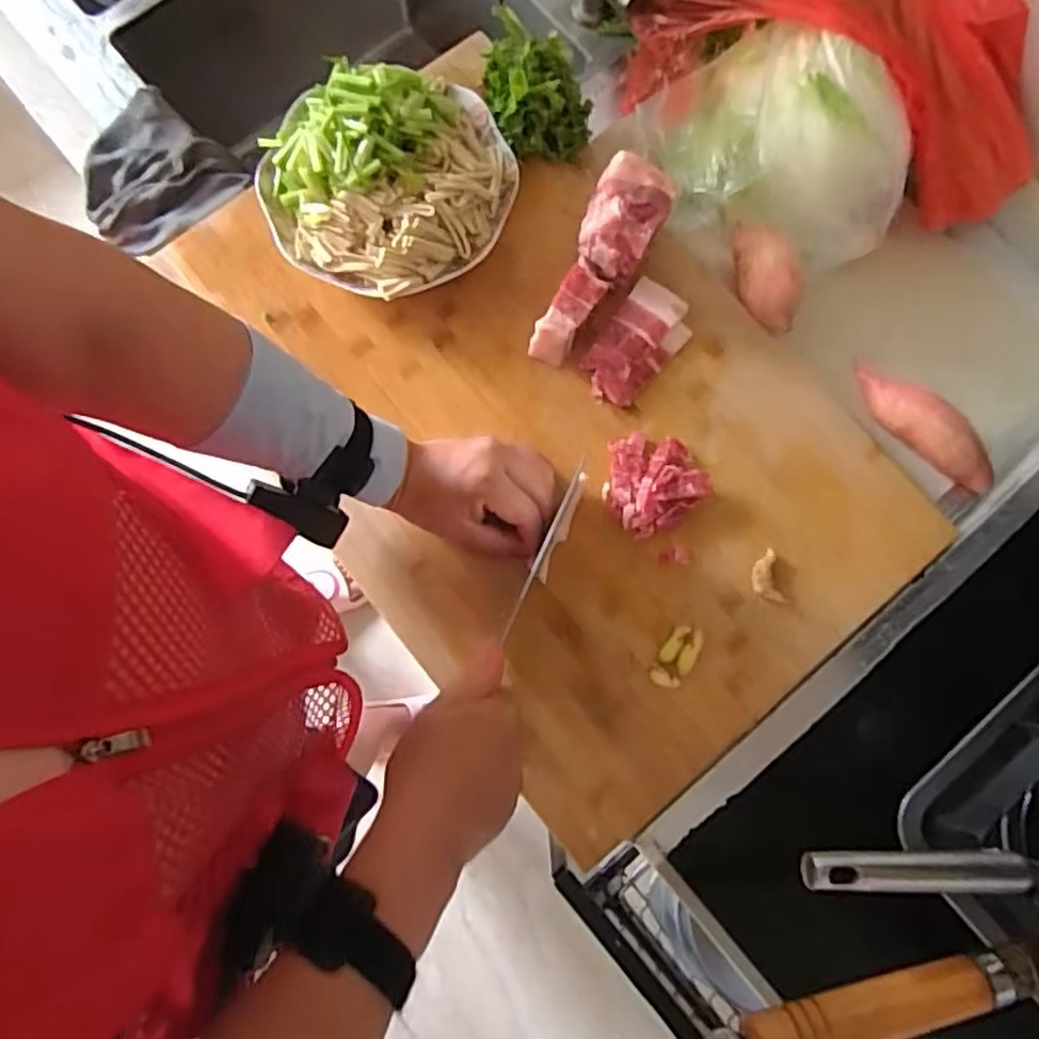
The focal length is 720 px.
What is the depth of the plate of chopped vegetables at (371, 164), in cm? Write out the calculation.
Edge pixels: (253, 180), (518, 178)
True span ≈ 21.1 cm
Apparent span = √((518 − 253)² + (180 − 178)²) = 265 px
Depth = focal length × true span / apparent span = 720 × 21.1 / 265 = 57.3 cm
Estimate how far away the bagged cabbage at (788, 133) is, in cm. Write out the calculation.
Edge pixels: (637, 137), (911, 137)
True span ≈ 22.4 cm
Apparent span = 911 − 637 = 274 px
Depth = focal length × true span / apparent span = 720 × 22.4 / 274 = 58.9 cm
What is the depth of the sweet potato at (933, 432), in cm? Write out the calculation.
Edge pixels: (857, 369), (993, 477)
True span ≈ 13.7 cm
Apparent span = √((993 − 857)² + (477 − 369)²) = 174 px
Depth = focal length × true span / apparent span = 720 × 13.7 / 174 = 56.7 cm
